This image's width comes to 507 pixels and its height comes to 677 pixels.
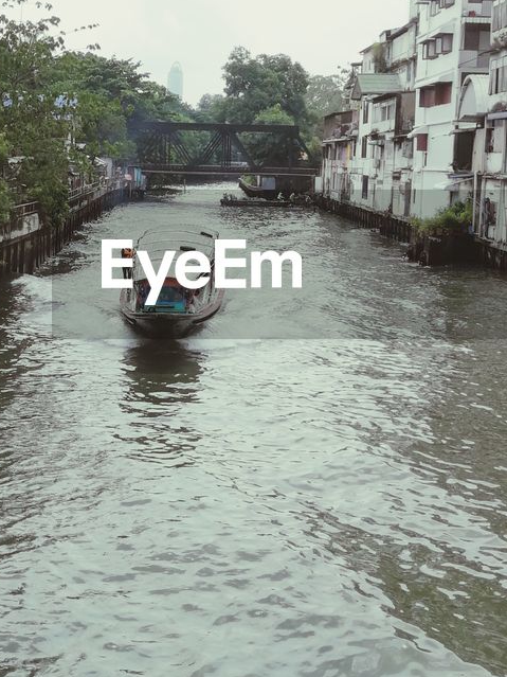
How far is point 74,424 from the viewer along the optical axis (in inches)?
830

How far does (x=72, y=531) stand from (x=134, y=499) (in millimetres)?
1698

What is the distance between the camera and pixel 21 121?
42444 mm

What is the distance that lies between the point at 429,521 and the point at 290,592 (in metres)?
3.59

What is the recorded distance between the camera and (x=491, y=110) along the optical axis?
52651 millimetres

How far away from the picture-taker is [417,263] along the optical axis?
2111 inches

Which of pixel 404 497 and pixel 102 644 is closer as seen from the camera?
pixel 102 644

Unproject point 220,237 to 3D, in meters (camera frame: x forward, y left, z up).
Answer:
(66.03, 2.18, 6.67)

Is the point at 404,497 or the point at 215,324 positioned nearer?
the point at 404,497

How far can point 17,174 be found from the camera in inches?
1759

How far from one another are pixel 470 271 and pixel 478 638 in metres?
39.1

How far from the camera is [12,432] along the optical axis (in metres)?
20.0

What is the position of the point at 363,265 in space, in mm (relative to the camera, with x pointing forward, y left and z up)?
(52550, -5725, 3842)

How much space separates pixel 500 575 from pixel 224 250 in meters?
44.3

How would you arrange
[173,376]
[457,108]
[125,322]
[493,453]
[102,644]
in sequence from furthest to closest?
[457,108] > [125,322] > [173,376] > [493,453] > [102,644]

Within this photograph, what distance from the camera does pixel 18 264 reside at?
145ft

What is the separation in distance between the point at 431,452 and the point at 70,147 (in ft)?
104

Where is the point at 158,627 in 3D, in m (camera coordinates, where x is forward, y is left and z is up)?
(12.43, 1.17, -3.49)

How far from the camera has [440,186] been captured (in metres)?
64.4

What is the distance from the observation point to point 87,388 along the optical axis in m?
24.2

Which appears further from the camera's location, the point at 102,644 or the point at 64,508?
the point at 64,508

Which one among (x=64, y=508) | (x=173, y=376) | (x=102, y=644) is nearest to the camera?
(x=102, y=644)

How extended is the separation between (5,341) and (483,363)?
1372 centimetres
